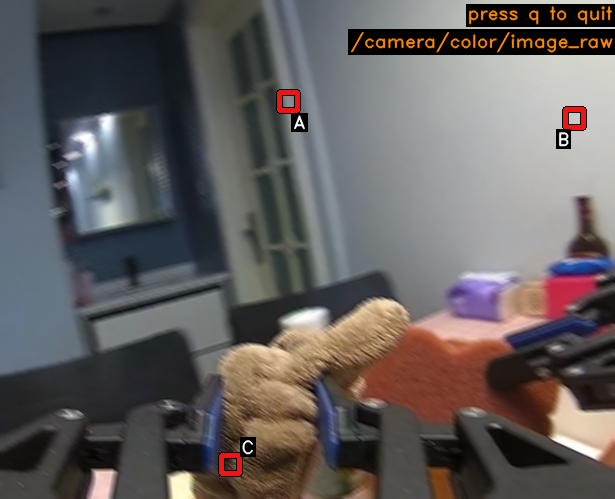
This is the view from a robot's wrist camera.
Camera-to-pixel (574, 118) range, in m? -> About 0.792m from the camera.
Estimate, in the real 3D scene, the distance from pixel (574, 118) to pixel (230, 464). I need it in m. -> 0.931m or so.
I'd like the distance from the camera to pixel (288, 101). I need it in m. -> Approximately 1.576m.
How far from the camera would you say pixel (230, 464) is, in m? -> I'd estimate 0.131m.
